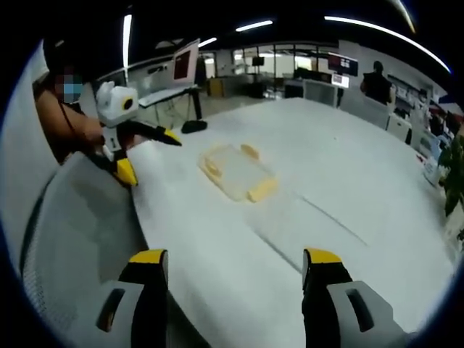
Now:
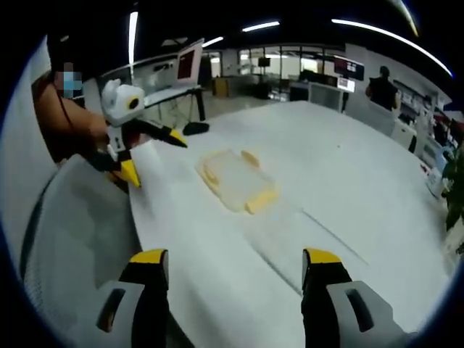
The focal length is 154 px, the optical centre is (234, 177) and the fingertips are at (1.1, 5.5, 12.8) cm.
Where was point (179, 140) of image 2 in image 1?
[174, 139]
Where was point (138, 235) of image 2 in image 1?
[142, 229]
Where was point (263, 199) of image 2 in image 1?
[264, 188]
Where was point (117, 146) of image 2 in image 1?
[113, 145]
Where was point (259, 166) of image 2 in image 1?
[258, 158]
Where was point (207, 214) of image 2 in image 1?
[210, 204]
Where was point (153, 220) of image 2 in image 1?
[150, 219]
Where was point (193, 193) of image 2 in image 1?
[194, 187]
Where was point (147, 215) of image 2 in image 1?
[145, 213]
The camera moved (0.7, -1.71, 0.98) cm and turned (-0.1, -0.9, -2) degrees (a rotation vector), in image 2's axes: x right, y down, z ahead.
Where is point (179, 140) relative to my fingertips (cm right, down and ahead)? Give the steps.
Same point in image 1: (174, 139)
Lens distortion: small
Without the rotation = (174, 139) rotated by (0.1, 0.9, 2) degrees = (178, 137)
Shift in y = 137 - 140 = -3 px, too small to triangulate
Estimated depth ≈ 29.9 cm
Right of the camera ≈ -11.4 cm
Down from the camera ≈ -7.9 cm
From the fingertips = (right, down, depth) - fingertips = (-11.4, -7.9, 29.9) - (1.1, 5.5, 12.8) = (-12.5, -13.4, 17.1) cm
Would the fingertips close on that exact spot? no
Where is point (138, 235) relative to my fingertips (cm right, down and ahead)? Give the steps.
Same point in image 1: (142, 229)
Lens distortion: too large to triangulate
Estimated depth ≈ 22.0 cm
Right of the camera ≈ -16.9 cm
Down from the camera ≈ 10.1 cm
From the fingertips = (right, down, depth) - fingertips = (-16.9, 10.1, 22.0) - (1.1, 5.5, 12.8) = (-18.0, 4.6, 9.2) cm
Would the fingertips close on that exact spot? no
